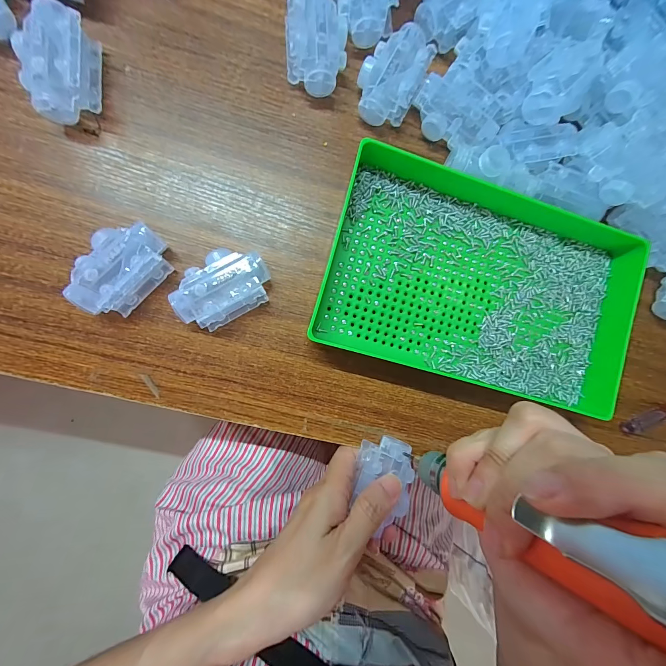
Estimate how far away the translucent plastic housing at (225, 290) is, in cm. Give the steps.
Endpoints: (174, 312), (264, 261)
True size ≈ 7.6 cm
Size in pixels = √((264 − 174)² + (312 − 261)²) = 103 px
Focal length ≈ 310 px
Depth = focal length × true size ÷ size in pixels = 310 × 7.6 ÷ 103 = 22.9 cm
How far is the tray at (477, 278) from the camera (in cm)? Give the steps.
Endpoints: (335, 238), (634, 322)
True size ≈ 25.0 cm
Size in pixels = √((634 − 335)² + (322 − 238)²) = 311 px
Depth = focal length × true size ÷ size in pixels = 310 × 25.0 ÷ 311 = 24.9 cm
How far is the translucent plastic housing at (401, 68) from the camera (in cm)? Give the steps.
Endpoints: (418, 24), (365, 122)
True size ≈ 8.8 cm
Size in pixels = √((418 − 365)² + (122 − 24)²) = 111 px
Depth = focal length × true size ÷ size in pixels = 310 × 8.8 ÷ 111 = 24.6 cm
